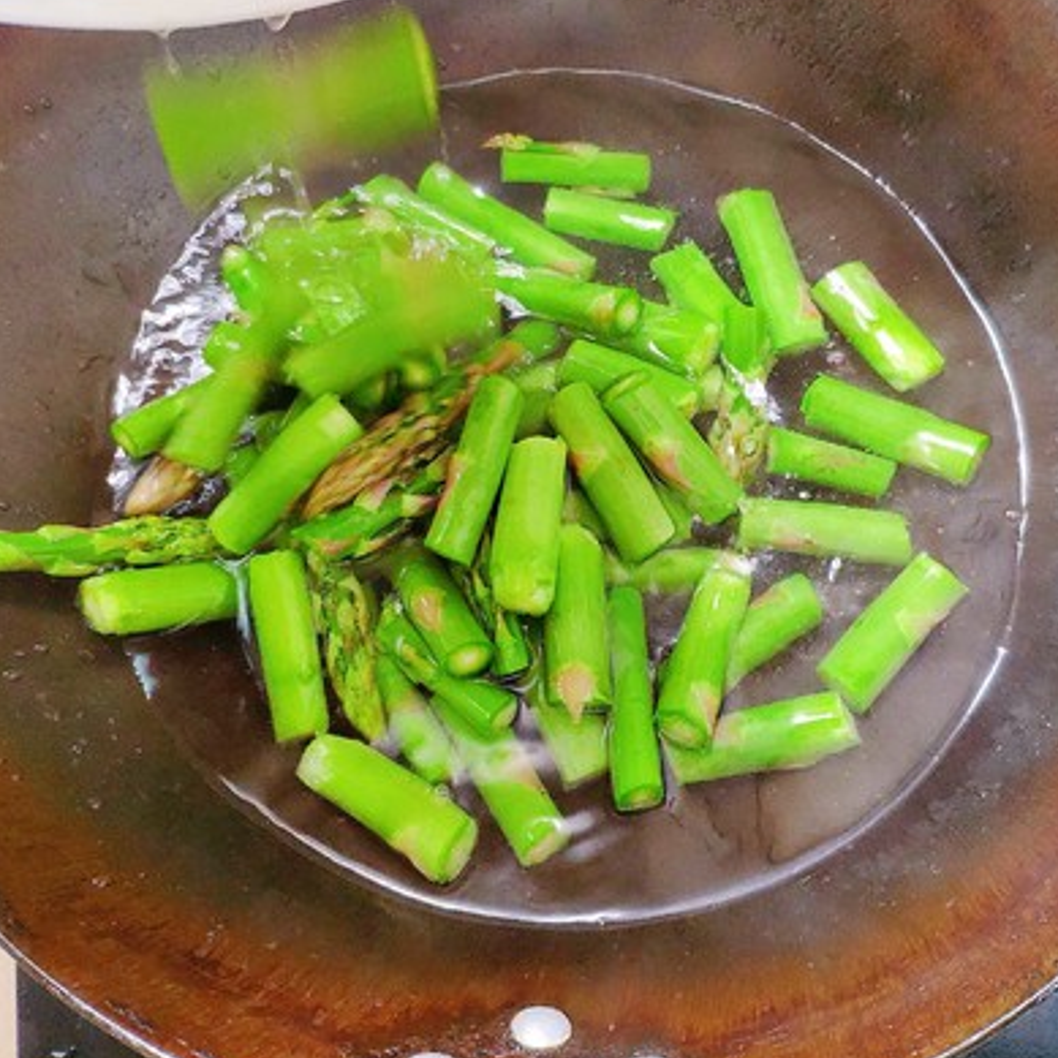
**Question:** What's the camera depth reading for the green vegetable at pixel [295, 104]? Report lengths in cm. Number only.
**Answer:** 33.1

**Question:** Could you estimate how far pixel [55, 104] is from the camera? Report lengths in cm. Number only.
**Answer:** 30.6

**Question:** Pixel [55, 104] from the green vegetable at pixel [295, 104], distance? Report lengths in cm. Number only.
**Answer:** 3.9

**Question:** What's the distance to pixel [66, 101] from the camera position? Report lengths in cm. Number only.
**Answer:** 30.7

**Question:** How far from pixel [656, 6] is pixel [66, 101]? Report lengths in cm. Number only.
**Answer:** 9.0

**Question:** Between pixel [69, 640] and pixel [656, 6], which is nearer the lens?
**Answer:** pixel [69, 640]

